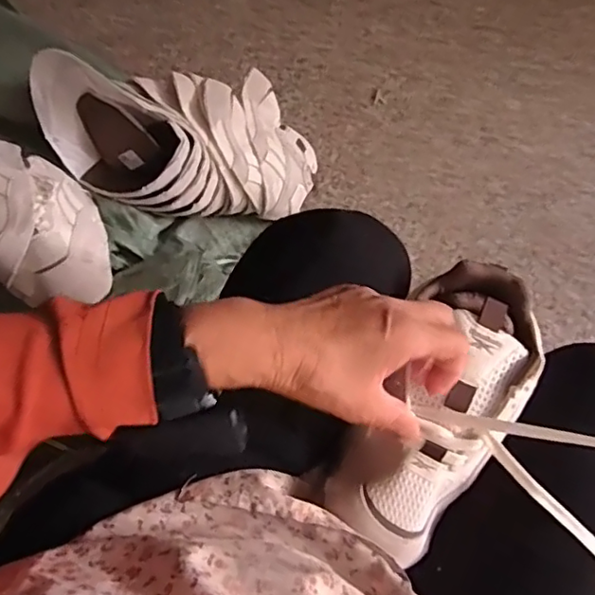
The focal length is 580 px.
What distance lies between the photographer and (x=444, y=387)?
1.224 feet

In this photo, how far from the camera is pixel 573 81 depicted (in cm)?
103.9

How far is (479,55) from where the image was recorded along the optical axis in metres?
1.045

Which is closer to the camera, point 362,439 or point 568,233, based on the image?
point 362,439

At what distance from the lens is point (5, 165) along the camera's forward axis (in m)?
0.660

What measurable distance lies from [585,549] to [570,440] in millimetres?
75

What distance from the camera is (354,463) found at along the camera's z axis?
40.2cm

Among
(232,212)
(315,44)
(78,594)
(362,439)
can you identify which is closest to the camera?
(78,594)

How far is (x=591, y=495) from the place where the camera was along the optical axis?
1.293 feet

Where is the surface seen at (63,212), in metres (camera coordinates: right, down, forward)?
(-0.286, -0.102, 0.694)

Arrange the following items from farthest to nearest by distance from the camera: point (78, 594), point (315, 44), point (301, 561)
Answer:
point (315, 44)
point (301, 561)
point (78, 594)

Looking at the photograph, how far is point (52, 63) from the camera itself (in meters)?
0.695

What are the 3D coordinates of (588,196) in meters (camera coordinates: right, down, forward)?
(0.466, -0.160, 0.958)

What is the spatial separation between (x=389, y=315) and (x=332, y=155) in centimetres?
68.2

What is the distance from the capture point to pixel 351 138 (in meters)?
0.981

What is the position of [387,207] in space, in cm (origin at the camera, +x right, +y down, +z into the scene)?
(14.3, -14.3, 93.9)

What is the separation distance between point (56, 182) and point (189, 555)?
0.545 m

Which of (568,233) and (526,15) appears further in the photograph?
(526,15)

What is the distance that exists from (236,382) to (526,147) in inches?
33.25

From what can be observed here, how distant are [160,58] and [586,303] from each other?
0.813 m

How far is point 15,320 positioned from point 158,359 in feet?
0.235

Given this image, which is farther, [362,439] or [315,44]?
[315,44]

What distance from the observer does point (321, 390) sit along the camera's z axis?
1.045ft
